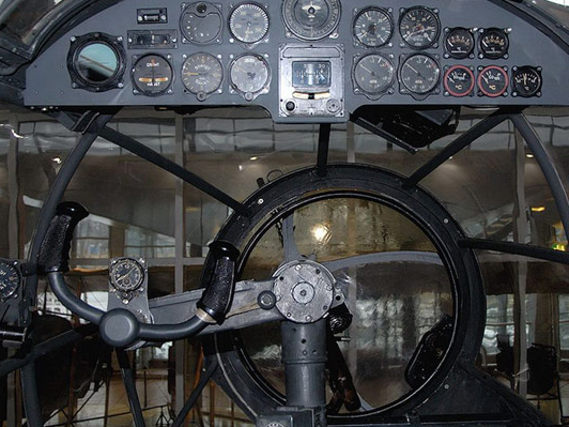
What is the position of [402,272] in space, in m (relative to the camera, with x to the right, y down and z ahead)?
(0.86, 0.43, 4.65)

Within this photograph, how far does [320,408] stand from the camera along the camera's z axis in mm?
2387

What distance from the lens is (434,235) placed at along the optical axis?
12.7ft

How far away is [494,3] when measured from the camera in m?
2.46

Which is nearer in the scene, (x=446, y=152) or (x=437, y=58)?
(x=437, y=58)

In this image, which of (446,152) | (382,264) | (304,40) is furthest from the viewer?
(382,264)

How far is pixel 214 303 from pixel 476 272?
2.15 m

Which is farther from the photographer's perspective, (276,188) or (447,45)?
(276,188)

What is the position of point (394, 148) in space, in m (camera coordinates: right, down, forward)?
(0.90, -0.54, 5.23)

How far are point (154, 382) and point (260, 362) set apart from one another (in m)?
1.40

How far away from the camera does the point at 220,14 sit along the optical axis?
2494 millimetres

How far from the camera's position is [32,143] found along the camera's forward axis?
17.2 feet

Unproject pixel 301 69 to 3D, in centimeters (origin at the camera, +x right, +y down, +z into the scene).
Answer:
(6, -56, 248)

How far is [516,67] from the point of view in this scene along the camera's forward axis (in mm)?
2509

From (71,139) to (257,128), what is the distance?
1.52 meters

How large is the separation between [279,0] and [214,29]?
0.28 m

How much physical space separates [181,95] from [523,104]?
4.46 ft

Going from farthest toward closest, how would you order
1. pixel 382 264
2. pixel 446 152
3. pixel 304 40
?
1. pixel 382 264
2. pixel 446 152
3. pixel 304 40

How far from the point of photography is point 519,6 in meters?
2.35

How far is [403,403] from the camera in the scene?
3866 millimetres

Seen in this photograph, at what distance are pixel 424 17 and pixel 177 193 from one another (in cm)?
312

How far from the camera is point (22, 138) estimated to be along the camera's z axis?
17.2 ft

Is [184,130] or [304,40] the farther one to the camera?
[184,130]
